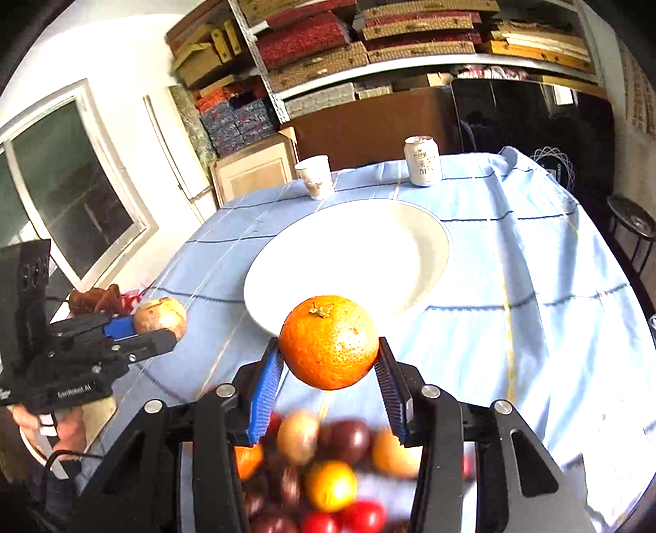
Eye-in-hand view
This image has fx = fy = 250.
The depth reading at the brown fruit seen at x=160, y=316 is 158mm.
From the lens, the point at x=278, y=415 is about 193mm away.
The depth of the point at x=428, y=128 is 1003mm.
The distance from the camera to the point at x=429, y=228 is 299mm.
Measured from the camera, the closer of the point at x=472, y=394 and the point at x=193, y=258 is the point at x=472, y=394.
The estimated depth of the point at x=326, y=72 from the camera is 948mm.
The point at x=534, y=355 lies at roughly 156mm from the camera.
